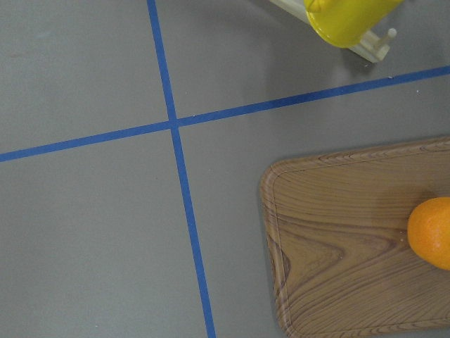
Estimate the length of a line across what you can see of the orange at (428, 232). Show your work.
Actual span ≈ 6.5 cm
Opposite edges: (428, 199), (428, 262)
Span in the image = 262 − 199 = 63 px
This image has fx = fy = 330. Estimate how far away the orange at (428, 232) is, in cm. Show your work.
Depth = focal length × actual span ÷ span in the image = 330 × 6.5 ÷ 63 = 34.0 cm
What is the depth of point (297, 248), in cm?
37.9
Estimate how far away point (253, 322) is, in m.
0.40
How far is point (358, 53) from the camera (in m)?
0.38
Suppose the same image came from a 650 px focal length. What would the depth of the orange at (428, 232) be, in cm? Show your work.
Depth = focal length × actual span ÷ span in the image = 650 × 6.5 ÷ 63 = 67.1 cm
